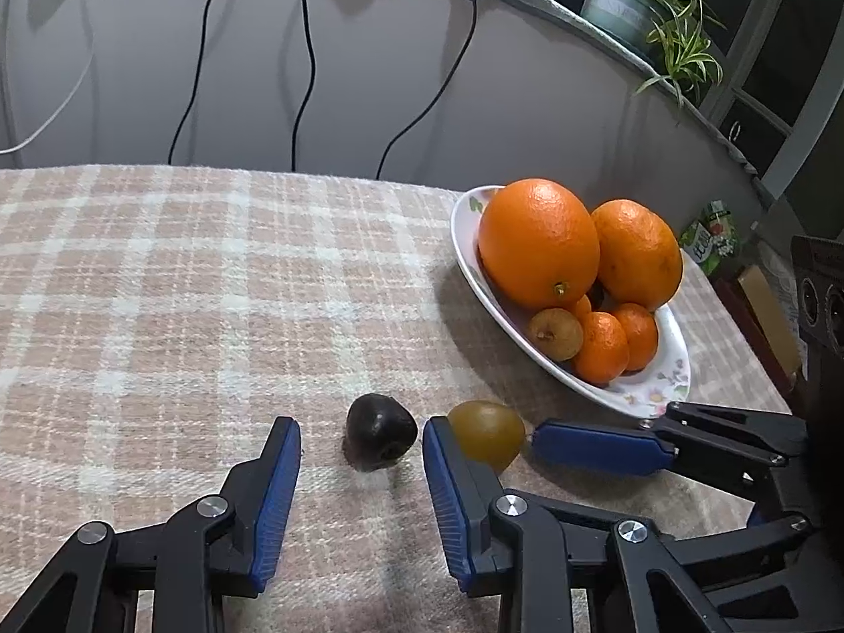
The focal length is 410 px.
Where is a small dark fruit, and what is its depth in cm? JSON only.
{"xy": [379, 428], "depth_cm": 13.4}
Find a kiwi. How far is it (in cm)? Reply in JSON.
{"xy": [554, 332], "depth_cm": 17.5}
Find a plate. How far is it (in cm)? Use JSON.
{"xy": [639, 395], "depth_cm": 17.9}
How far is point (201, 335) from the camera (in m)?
0.157
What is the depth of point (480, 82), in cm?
39.9
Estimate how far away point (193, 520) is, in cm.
7.3
